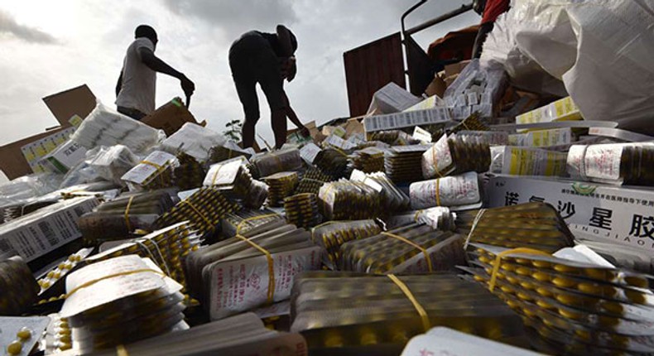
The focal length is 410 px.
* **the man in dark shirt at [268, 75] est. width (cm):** 52
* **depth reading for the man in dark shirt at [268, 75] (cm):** 349
